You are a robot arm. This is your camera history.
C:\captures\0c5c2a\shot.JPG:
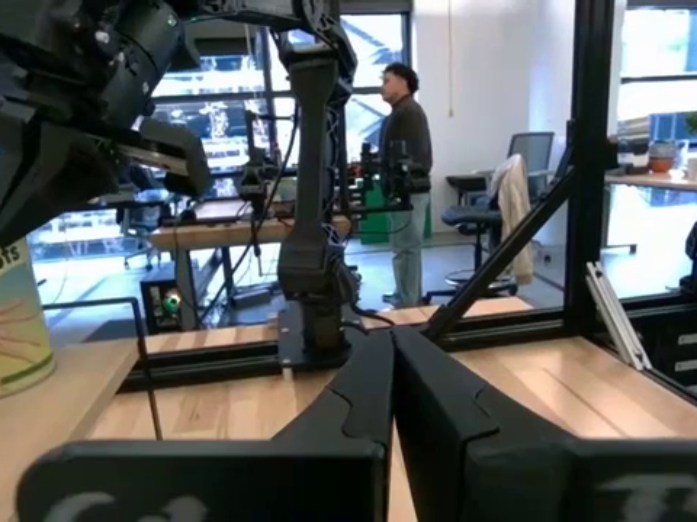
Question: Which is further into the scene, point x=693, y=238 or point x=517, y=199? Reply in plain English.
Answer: Point x=517, y=199.

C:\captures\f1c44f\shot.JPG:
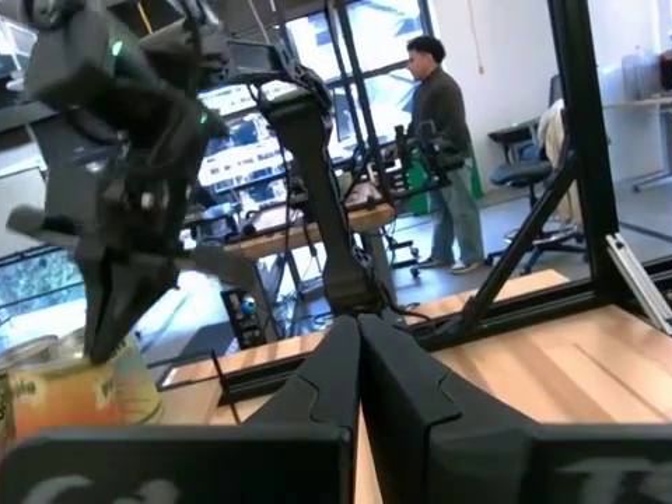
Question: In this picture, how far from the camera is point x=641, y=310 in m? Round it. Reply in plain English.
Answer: Point x=641, y=310 sits about 0.6 metres away.

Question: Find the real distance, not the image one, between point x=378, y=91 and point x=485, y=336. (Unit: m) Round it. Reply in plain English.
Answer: ~3.4 metres

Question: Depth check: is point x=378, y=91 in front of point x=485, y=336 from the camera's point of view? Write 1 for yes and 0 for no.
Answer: 0

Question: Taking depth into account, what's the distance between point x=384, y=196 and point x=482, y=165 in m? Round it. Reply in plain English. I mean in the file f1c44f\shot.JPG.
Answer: Looks like 2.5 metres.

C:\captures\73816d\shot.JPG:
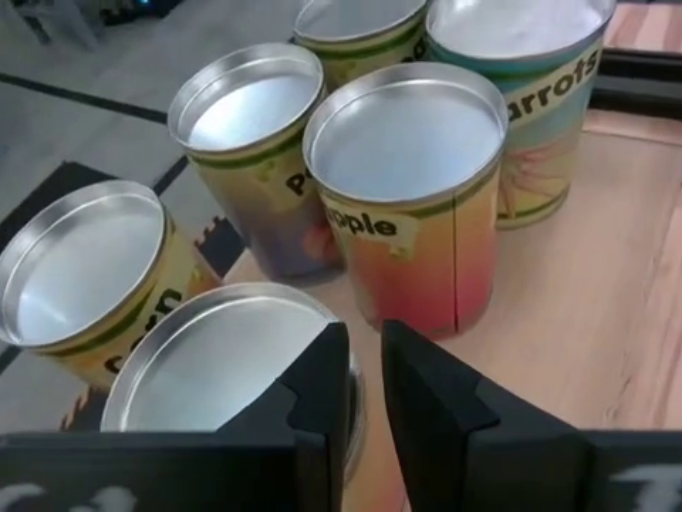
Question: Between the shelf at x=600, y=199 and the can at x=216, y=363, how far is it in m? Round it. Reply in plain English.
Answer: The distance is about 0.2 metres.

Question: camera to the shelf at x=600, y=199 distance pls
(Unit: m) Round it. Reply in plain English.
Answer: Around 0.2 metres.

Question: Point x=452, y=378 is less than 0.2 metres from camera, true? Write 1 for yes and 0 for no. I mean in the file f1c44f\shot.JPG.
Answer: 1

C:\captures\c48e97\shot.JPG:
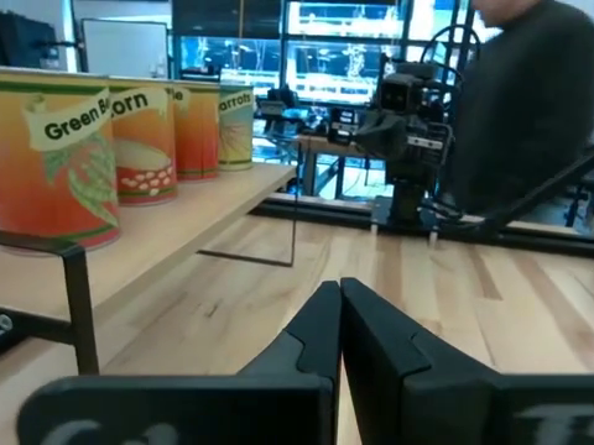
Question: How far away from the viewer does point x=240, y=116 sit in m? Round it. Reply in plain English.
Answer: It's about 0.5 metres away.

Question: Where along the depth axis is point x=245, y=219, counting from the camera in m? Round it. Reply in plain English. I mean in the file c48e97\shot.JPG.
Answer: The depth is 0.8 metres.

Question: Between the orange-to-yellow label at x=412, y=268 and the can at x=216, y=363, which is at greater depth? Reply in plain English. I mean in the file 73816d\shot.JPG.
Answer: Probably the orange-to-yellow label.

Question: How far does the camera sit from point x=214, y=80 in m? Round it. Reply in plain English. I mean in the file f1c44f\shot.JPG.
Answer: Looks like 0.4 metres.

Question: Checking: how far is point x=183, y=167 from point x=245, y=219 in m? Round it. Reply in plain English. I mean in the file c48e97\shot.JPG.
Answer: They're about 0.4 metres apart.

